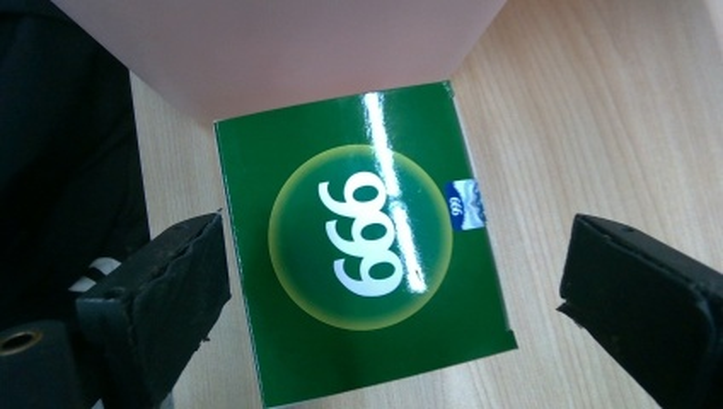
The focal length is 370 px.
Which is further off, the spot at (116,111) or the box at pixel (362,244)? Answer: The spot at (116,111), I'd say.
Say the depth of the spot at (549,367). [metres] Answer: Close to 0.184 m.
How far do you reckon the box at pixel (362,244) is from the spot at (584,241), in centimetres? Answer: Estimated: 5.7 cm.
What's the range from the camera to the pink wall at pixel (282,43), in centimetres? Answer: Approximately 13.1 cm.
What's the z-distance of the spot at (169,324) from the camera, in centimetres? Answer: 6.7 cm from the camera.
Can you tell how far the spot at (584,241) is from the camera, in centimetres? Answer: 8.2 cm.
